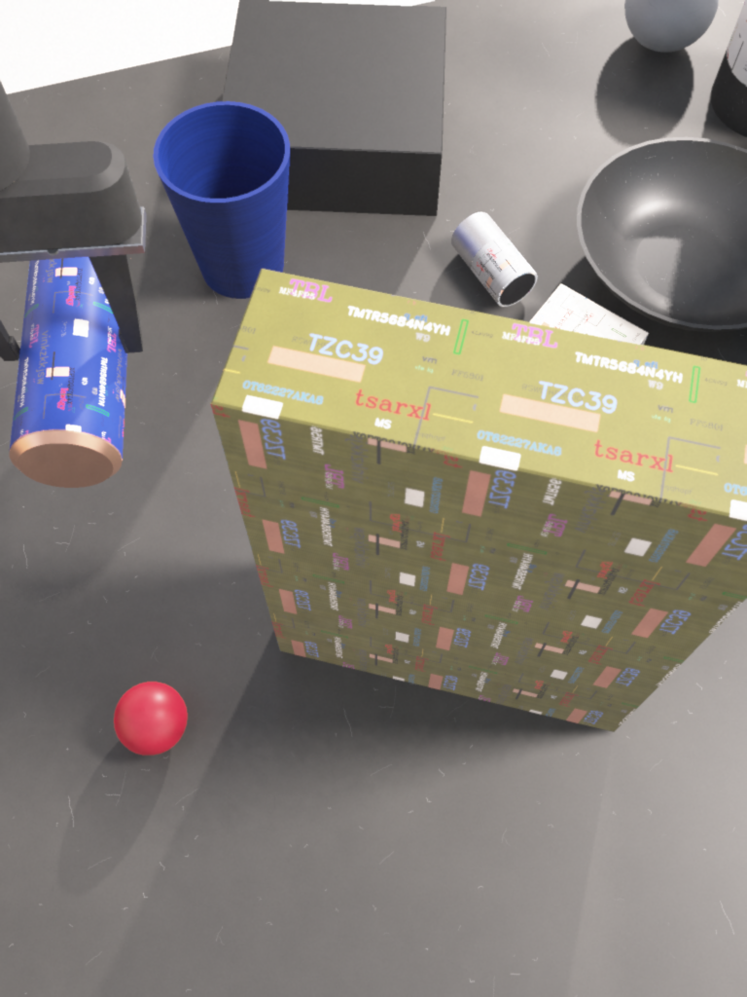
Question: which of the cup and the ball located at [150, 719] does the camera see from farther away
Options: the ball | the cup
Answer: the cup

Question: Compared to 1.9 cm, is the battery wider?
Options: Yes | No
Answer: Yes

Question: I'm curious how wide the ball located at [150, 719] is.
Options: 1.8 cm | 3.8 cm
Answer: 3.8 cm

Question: How big is the battery along its longest side?
Options: 6.7 cm | 13.5 cm
Answer: 6.7 cm

